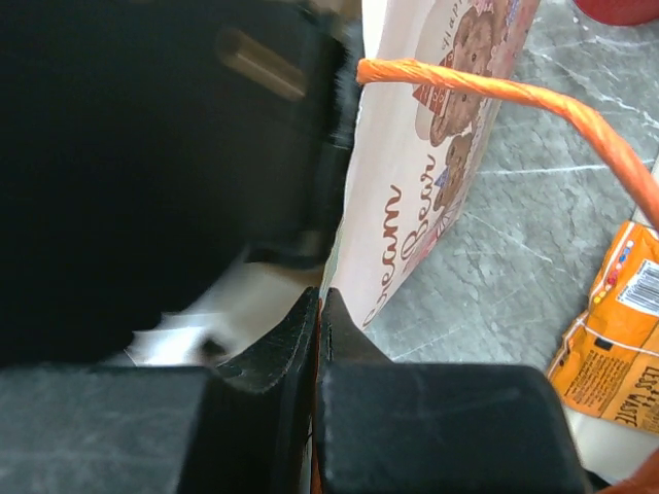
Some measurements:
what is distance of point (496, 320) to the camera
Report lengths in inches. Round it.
About 15 in from the camera.
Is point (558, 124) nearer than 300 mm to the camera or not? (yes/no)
No.
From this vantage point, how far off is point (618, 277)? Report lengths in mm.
330 mm.
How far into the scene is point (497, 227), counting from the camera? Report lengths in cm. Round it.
Around 38 cm.
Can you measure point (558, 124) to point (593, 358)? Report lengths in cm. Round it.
About 20 cm, straight-line.
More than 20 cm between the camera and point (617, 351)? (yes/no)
Yes.
